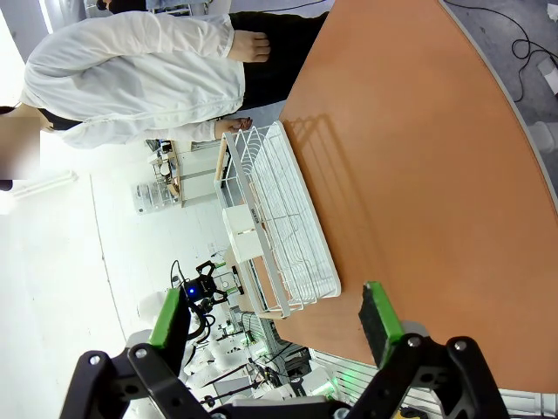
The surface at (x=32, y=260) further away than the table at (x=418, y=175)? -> yep
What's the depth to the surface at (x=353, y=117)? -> 48.7 centimetres
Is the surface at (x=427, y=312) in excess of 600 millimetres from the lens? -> nope
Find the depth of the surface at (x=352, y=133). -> 50.0 centimetres
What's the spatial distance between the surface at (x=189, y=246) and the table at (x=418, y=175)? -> 500.7 centimetres
